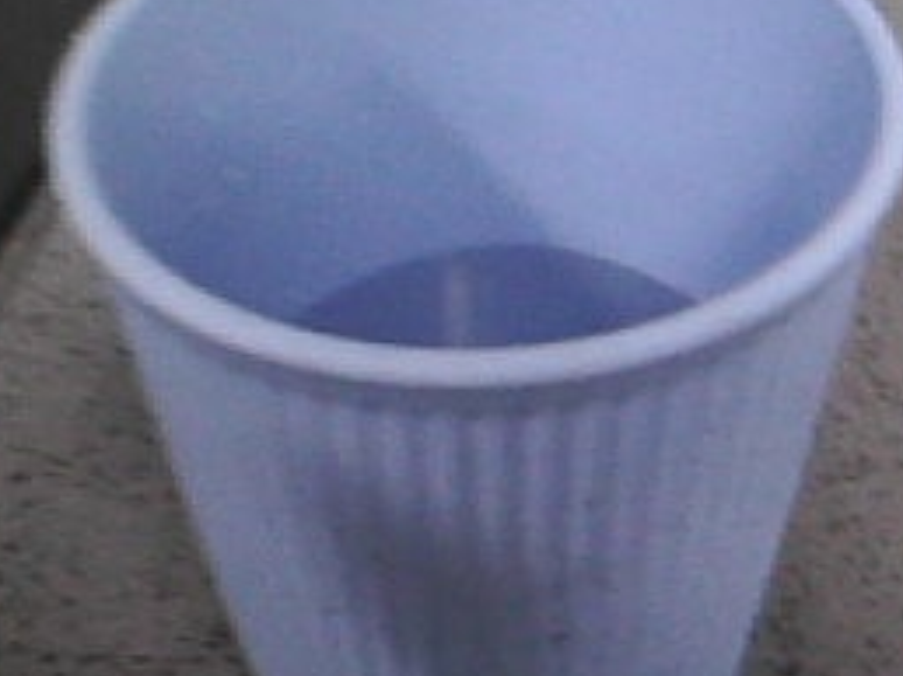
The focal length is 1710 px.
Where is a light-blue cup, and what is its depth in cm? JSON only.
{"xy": [474, 183], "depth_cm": 21.4}
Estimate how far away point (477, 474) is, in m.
0.14
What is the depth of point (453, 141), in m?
0.21
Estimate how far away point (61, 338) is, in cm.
28.3
